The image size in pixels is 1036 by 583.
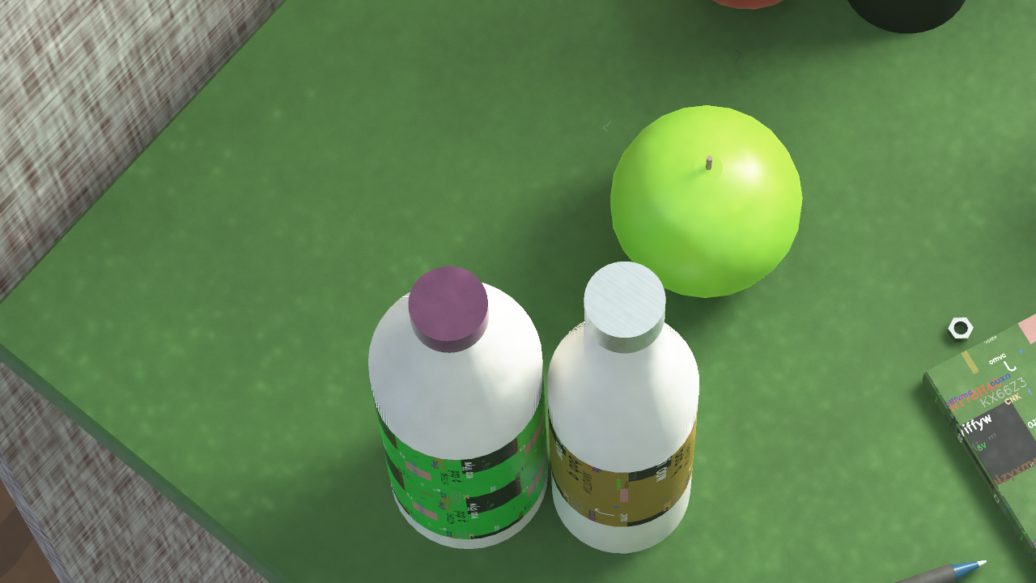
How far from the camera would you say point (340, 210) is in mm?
1469

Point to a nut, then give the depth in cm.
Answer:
[963, 323], 144.0 cm

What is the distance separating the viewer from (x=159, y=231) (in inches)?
57.79

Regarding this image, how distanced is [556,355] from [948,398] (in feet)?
0.709

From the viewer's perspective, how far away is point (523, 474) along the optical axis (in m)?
1.348

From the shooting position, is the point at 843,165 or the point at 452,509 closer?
the point at 452,509

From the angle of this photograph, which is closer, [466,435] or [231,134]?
[466,435]

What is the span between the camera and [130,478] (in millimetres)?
1831

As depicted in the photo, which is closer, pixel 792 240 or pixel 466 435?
pixel 466 435

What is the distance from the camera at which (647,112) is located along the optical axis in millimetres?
1483

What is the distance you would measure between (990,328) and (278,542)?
32.5cm

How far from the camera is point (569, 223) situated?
4.805ft

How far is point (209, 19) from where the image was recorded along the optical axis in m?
1.507

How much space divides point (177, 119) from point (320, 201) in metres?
0.077

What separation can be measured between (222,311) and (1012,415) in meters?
0.349

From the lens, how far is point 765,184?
1.393 meters

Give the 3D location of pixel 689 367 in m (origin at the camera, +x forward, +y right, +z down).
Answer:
(1.281, 0.067, 0.030)

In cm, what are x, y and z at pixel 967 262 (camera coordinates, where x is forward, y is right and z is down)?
(145.3, 19.9, -1.3)
